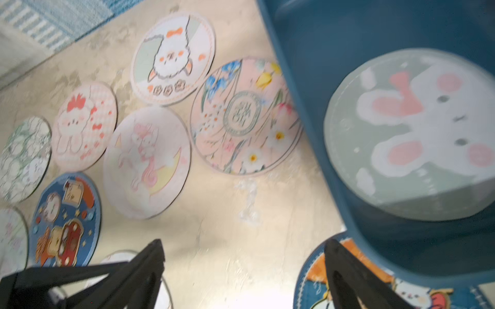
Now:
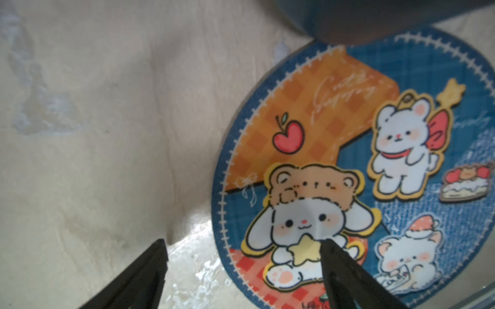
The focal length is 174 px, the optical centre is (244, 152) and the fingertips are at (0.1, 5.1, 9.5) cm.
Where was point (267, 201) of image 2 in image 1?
[325, 295]
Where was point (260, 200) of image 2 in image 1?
[322, 293]
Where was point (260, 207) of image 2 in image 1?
[321, 297]
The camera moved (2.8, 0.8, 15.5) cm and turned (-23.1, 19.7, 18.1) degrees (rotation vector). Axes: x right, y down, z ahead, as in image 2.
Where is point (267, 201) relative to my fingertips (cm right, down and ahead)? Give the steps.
Match in image 1: (325, 295)
Lens distortion: small, but non-square pixels can throw off triangulation
Depth ≈ 9.9 cm
Right of the camera ≈ 1.3 cm
Down from the camera ≈ 2.6 cm
From the fingertips = (right, down, depth) - fingertips = (1.3, 2.6, 9.9) - (0.1, 5.1, 9.5) = (1.2, -2.5, 0.4) cm
Between the fingers? no
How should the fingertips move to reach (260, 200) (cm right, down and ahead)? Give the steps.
Match in image 1: (322, 293)
Lens distortion: small, but non-square pixels can throw off triangulation
Depth ≈ 9.8 cm
Right of the camera ≈ 0.9 cm
Down from the camera ≈ 2.5 cm
From the fingertips = (right, down, depth) - fingertips = (0.9, 2.5, 9.8) - (0.1, 5.1, 9.5) = (0.8, -2.6, 0.3) cm
Between the fingers? no
